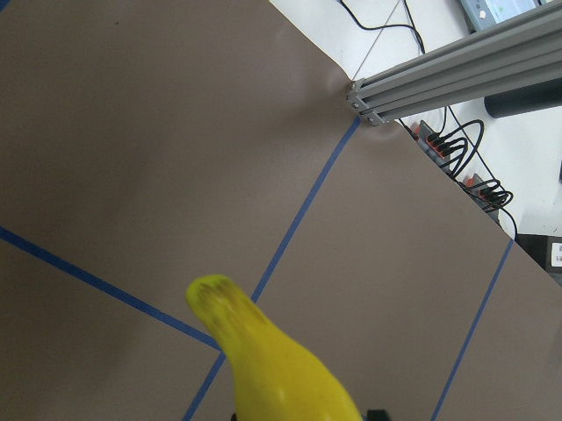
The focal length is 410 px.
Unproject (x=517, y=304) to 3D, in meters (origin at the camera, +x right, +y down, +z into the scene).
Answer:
(0.442, 0.173, 0.759)

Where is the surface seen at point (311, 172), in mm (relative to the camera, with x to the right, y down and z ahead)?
(41, -54, 555)

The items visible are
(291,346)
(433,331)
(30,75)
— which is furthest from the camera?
(433,331)

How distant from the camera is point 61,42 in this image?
41.9cm

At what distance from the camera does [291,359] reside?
0.193 m

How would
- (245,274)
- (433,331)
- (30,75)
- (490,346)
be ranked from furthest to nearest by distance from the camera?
(490,346) → (433,331) → (245,274) → (30,75)

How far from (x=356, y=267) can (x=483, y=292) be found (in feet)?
0.927

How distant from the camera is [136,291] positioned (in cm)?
45.8

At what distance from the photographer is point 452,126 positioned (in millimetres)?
814

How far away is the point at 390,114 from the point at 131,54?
0.334 metres

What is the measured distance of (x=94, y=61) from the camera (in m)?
0.433

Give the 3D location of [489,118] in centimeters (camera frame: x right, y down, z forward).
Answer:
(44.5, -20.0, 86.9)

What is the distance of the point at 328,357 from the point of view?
22.65 inches

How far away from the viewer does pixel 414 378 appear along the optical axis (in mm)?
648

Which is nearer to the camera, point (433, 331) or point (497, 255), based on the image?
point (433, 331)

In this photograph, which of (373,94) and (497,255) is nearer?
(373,94)

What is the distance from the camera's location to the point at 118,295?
449mm

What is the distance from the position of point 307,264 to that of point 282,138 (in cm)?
17.4

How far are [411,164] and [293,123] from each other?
0.212 metres

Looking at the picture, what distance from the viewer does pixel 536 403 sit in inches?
31.28

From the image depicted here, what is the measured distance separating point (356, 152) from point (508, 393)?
21.88 inches

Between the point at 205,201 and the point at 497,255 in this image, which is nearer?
the point at 205,201

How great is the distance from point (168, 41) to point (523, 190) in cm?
83.4
